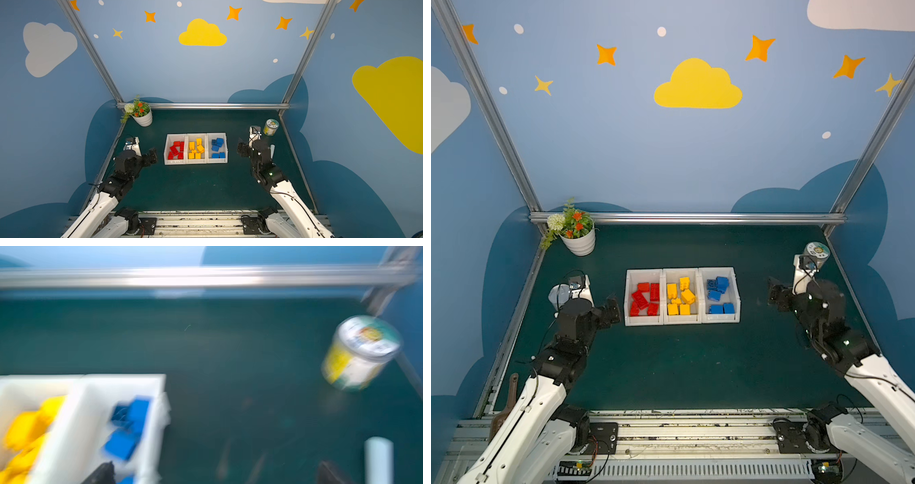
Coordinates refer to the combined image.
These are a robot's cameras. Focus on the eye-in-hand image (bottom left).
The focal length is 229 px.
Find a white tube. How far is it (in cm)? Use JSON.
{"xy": [379, 473], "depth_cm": 29.6}
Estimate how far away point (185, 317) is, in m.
0.53
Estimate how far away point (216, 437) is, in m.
0.35
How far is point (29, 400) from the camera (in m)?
0.35
